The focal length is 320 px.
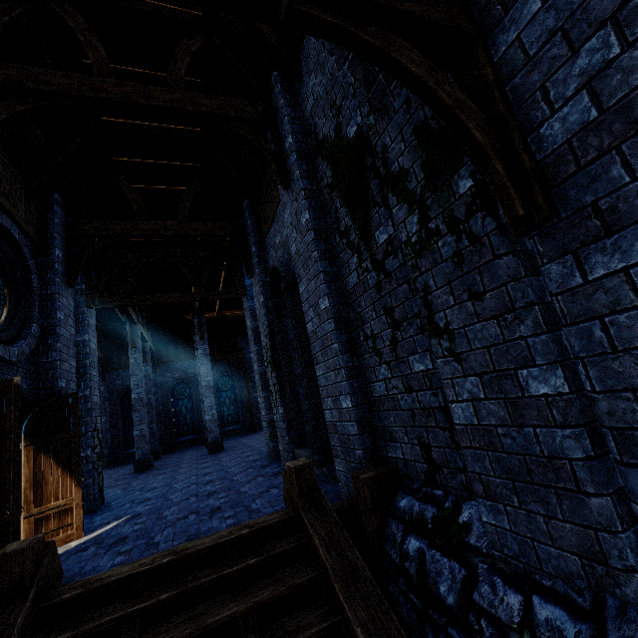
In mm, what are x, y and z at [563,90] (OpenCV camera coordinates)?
(1295, -1210, 1688)

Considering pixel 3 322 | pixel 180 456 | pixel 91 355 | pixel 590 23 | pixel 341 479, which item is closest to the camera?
pixel 590 23

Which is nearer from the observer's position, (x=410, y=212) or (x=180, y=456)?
(x=410, y=212)

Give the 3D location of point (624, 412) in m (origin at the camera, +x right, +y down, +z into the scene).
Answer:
(1.53, 0.47, 1.59)

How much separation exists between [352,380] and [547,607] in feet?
9.58

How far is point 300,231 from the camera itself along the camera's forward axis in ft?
17.8

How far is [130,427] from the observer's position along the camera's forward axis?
2097cm

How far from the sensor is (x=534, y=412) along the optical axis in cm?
201

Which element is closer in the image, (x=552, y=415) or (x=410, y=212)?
(x=552, y=415)

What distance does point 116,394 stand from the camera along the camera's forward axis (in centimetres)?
2088

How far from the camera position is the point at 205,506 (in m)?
6.14

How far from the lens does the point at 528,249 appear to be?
2109 mm

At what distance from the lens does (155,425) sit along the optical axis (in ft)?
59.0

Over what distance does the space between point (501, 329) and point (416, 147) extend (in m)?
1.69

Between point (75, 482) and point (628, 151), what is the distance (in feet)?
27.4

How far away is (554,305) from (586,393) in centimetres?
57

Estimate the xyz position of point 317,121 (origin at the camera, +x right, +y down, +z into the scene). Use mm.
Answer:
(-24, -3131, 5047)

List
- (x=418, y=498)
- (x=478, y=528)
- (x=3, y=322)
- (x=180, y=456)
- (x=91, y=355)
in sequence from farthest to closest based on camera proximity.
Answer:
(x=180, y=456) → (x=91, y=355) → (x=3, y=322) → (x=418, y=498) → (x=478, y=528)

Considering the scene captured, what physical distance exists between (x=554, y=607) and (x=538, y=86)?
3.04 meters

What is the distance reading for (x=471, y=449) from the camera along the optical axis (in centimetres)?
252

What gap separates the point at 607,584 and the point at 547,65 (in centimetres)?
286

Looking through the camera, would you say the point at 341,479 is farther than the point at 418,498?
Yes

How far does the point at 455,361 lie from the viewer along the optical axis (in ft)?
8.45
